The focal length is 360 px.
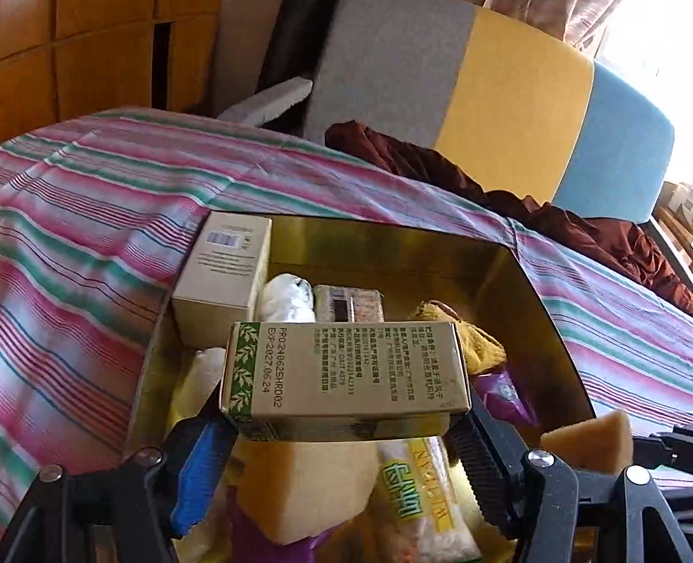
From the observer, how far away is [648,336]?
1.223ft

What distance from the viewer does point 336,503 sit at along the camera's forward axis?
133 millimetres

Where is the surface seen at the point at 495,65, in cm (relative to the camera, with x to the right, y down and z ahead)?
(39.8, -57.9, 78.0)

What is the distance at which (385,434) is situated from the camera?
96 mm

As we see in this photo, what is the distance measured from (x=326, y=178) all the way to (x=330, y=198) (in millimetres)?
46

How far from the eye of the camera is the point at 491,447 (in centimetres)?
7.6

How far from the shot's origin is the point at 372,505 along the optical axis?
16.7cm

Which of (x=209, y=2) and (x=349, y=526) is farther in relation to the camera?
(x=209, y=2)

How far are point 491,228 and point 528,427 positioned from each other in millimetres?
280

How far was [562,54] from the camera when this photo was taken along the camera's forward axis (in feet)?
2.365

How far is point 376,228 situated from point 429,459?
0.621 feet

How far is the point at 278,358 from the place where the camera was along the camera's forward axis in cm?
9.7

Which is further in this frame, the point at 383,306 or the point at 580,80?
the point at 580,80

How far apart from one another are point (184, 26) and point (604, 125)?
1.305m

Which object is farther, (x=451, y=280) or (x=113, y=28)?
(x=113, y=28)

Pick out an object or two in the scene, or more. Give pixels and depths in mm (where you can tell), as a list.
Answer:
- chair (493,78): 796 mm
- sponge (589,439)
- gold-lined box (399,245): 314 mm

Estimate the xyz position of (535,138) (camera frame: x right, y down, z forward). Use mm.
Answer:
(520, -394, 838)

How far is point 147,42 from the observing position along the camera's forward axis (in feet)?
2.492
